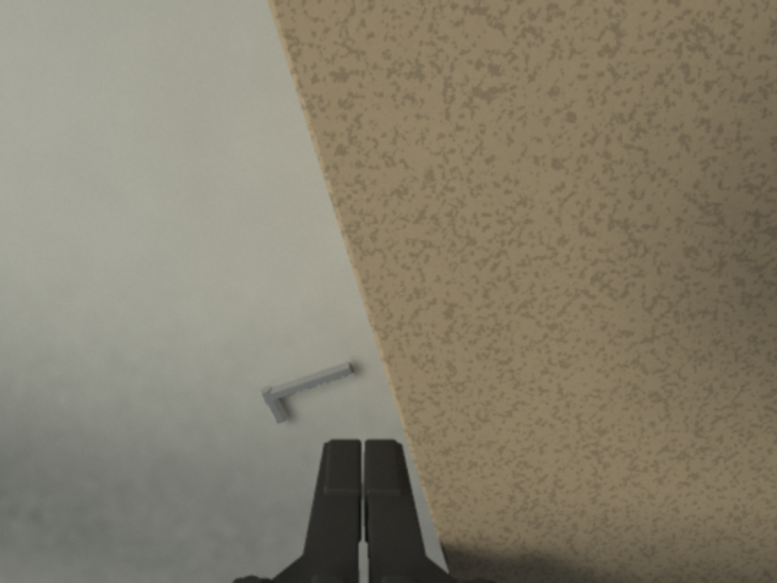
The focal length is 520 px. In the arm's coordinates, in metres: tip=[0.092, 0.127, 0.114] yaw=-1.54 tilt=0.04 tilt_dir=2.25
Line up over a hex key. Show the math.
Hex key: at (298, 386)
Where the gripper would land: (365, 387)
Error right in the image ~ -0.023 m
Error up in the image ~ 0.002 m
Image right, in the arm's axes = (cos(yaw), sin(yaw)) = (cos(-1.54), sin(-1.54)) = (0.031, -1.000)
Image up, in the arm's axes = (-sin(yaw), cos(yaw)) = (1.000, 0.031)
Move = error right * image right + error up * image up = -0.023 * (0.031, -1.000) + 0.002 * (1.000, 0.031) = (0.001, 0.023) m
New position = tip + move = (0.092, 0.127) + (0.001, 0.023) = (0.093, 0.150) m
Distance to move = sqrt(0.001**2 + 0.023**2) = 0.023 m
Already lined up (within 0.02 m)? 0.023 >= 0.02, so no
